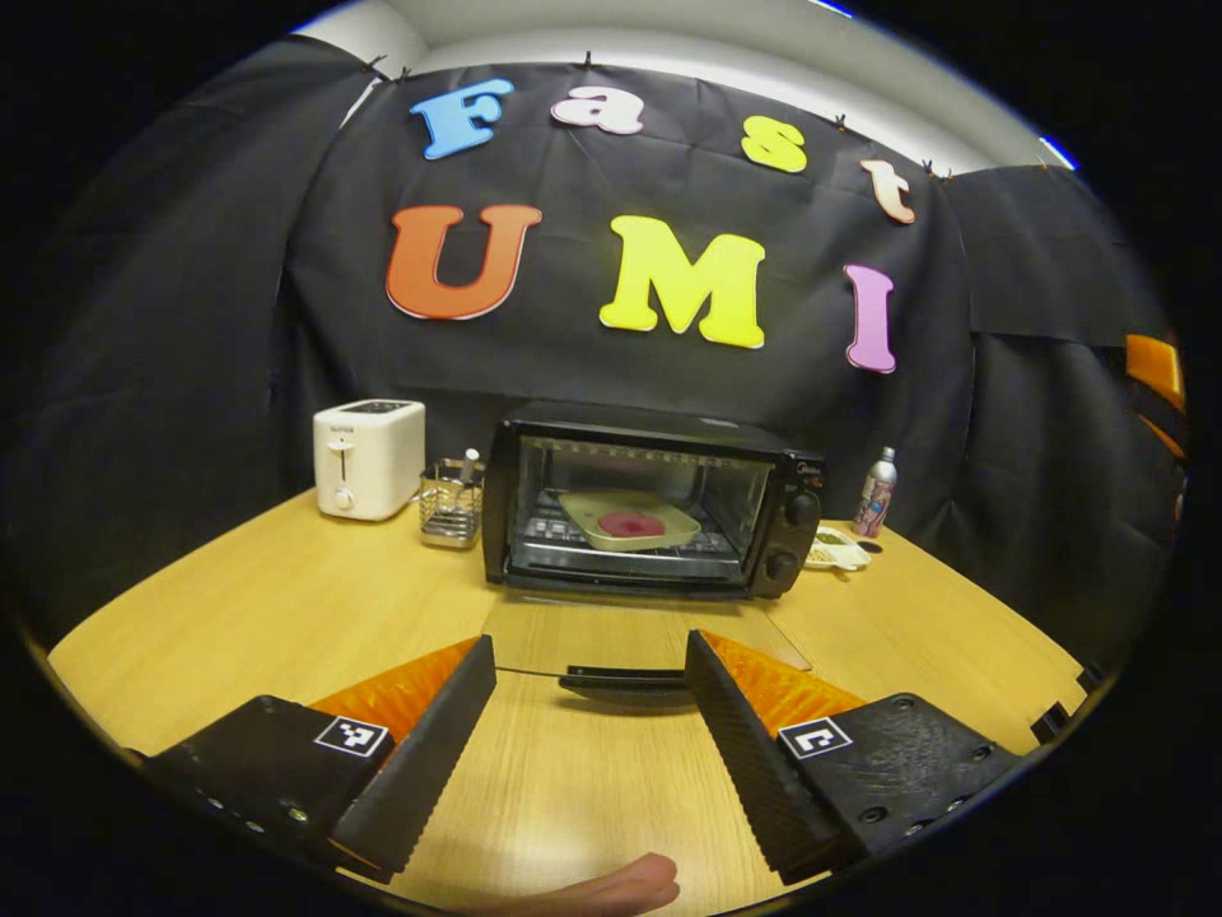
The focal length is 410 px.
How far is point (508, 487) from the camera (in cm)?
36.9
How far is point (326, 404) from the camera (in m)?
0.739
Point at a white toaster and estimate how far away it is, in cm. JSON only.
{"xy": [367, 431], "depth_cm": 46.1}
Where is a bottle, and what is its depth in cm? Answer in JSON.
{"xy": [882, 475], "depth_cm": 58.1}
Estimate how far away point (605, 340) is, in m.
0.731
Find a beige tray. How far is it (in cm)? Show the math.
Position in the image: (587, 504)
Edge pixels: (573, 520), (695, 520)
Size in the image = 695 - 573 = 122 px
Actual size ≈ 14.8 cm
Distance from the camera = focal length · actual size / size in the image = 410 · 14.8 / 122 = 49.7 cm
